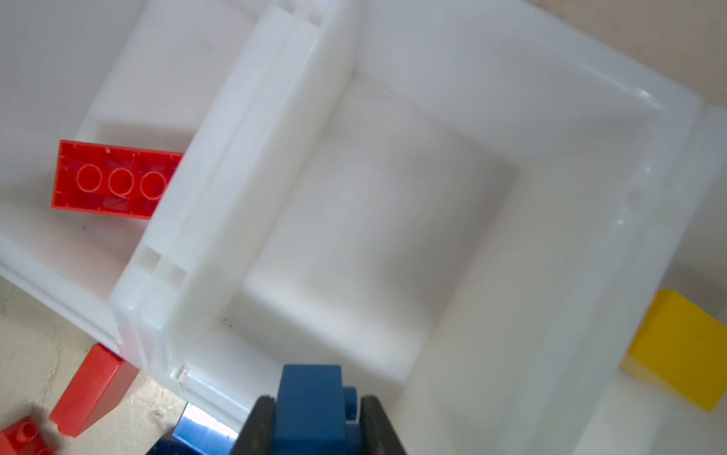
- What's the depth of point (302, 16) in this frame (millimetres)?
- 110 mm.
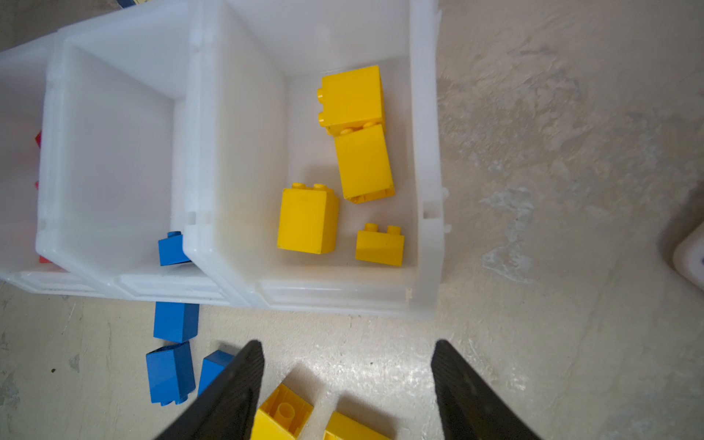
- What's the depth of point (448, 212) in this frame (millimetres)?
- 173 mm.
